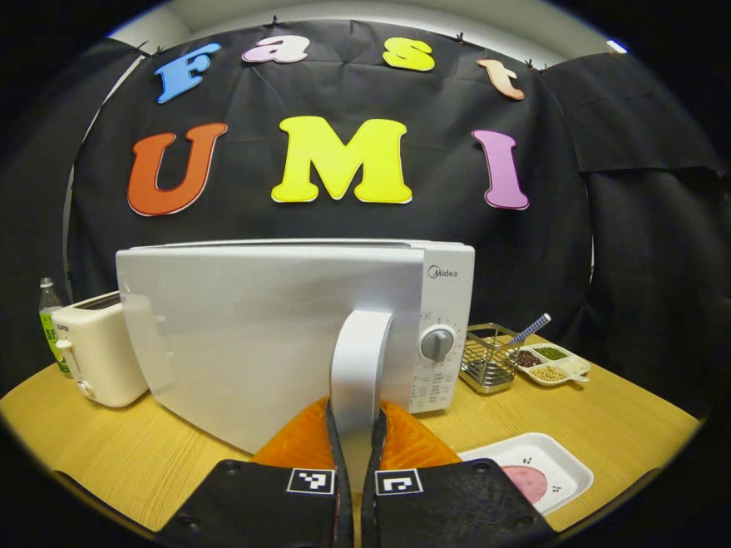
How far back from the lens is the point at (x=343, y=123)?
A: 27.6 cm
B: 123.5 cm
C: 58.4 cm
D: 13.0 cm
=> C
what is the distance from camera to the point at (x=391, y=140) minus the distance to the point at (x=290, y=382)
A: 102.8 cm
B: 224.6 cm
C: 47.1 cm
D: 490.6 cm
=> C
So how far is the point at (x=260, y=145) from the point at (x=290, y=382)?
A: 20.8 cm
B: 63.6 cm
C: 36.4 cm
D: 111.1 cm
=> B
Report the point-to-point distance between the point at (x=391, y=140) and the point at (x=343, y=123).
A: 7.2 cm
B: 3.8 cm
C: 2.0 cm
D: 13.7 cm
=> D
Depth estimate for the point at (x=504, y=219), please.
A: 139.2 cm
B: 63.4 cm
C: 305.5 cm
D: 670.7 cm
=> B
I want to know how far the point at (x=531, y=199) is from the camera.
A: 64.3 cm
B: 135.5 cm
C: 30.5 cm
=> A
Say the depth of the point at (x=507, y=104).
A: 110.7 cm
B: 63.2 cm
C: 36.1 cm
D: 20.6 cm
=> B
